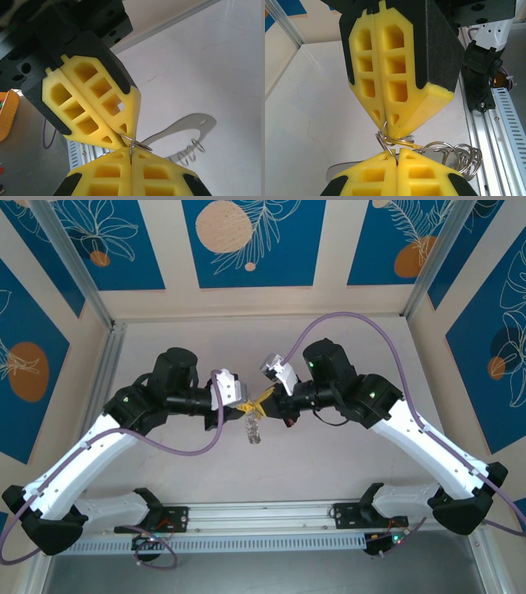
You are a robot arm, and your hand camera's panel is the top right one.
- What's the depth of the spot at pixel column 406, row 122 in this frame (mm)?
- approximately 78 mm
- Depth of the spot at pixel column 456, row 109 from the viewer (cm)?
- approximately 46.1 cm
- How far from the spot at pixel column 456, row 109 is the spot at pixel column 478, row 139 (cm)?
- approximately 10.0 cm
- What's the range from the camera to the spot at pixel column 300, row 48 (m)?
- approximately 0.777 m
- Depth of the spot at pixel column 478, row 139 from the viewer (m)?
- approximately 0.403 m
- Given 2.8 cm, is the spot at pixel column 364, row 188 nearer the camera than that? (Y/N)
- N
